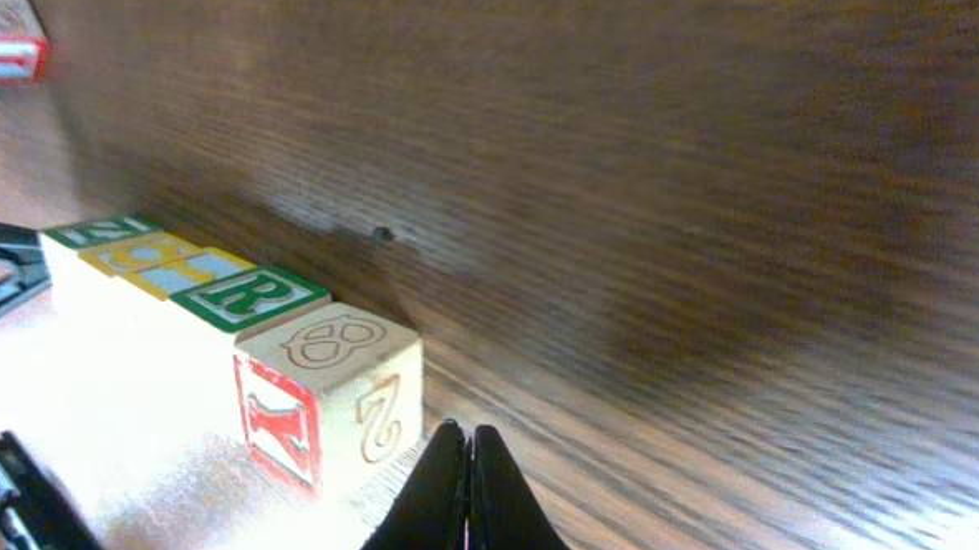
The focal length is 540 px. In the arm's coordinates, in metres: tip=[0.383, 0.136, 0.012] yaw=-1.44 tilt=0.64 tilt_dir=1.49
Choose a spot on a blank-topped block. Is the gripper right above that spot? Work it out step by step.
Blank-topped block: at (330, 370)
Where the gripper would land: (523, 399)
Offset right in the picture ~ -0.032 m
Offset up in the picture ~ 0.006 m
Picture right, in the arm's axes = (cos(yaw), sin(yaw)) = (cos(-1.44), sin(-1.44)) = (0.130, -0.991)
Picture up, in the arm's axes = (-sin(yaw), cos(yaw)) = (0.991, 0.130)
Move = offset right * picture right + offset up * picture up = -0.032 * (0.130, -0.991) + 0.006 * (0.991, 0.130) = (0.002, 0.032) m
Goal = tip + move = (0.383, 0.136) + (0.002, 0.032) = (0.385, 0.168) m
Distance to move = sqrt(0.002**2 + 0.032**2) = 0.032 m
Lined up (within 0.02 m)? 0.032 >= 0.02, so no
